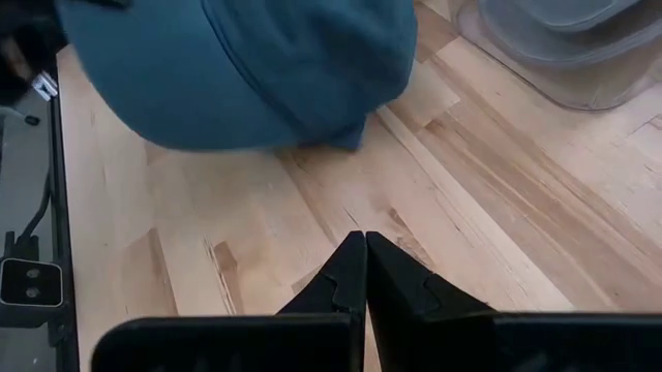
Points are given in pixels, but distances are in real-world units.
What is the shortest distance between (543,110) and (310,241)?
185 mm

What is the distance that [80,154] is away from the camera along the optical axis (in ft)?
1.317

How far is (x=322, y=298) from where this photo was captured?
64mm

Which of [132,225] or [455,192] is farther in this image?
[132,225]

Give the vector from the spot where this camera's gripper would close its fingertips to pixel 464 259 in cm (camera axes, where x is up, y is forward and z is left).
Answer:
(-2.6, 9.7, -6.8)

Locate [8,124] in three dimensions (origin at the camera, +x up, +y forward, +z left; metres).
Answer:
(0.094, 0.498, 0.491)

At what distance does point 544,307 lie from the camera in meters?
0.183

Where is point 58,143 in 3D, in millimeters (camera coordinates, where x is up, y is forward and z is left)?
(57, 427, 358)

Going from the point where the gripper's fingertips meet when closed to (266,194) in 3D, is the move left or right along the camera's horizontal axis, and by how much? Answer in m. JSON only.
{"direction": "left", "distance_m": 0.069}

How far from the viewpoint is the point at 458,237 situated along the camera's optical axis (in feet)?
0.698

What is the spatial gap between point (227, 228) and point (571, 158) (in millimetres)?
254

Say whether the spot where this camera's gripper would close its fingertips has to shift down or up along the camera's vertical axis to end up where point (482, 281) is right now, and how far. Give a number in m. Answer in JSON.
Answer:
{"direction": "down", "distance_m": 0.037}

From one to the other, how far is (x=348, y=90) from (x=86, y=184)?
332 mm

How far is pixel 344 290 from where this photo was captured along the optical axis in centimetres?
6.6

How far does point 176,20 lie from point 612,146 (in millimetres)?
261

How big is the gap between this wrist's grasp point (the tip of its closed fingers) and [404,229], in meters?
0.123

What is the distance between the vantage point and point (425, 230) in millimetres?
221

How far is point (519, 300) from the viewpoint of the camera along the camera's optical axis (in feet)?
0.617

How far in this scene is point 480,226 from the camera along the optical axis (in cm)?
21.1

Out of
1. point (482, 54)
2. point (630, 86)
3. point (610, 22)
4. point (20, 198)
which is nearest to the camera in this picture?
point (610, 22)

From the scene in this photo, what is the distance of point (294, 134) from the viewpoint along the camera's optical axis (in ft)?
0.764

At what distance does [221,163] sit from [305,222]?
111 millimetres

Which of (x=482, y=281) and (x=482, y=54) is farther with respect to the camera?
(x=482, y=54)

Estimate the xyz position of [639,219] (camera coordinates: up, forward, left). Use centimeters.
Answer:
(-1.8, 18.5, -16.8)

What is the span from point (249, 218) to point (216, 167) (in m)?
0.070

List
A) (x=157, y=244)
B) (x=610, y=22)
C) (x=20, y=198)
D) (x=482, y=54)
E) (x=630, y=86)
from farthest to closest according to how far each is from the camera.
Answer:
1. (x=20, y=198)
2. (x=157, y=244)
3. (x=482, y=54)
4. (x=630, y=86)
5. (x=610, y=22)

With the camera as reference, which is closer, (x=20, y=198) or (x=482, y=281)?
(x=482, y=281)
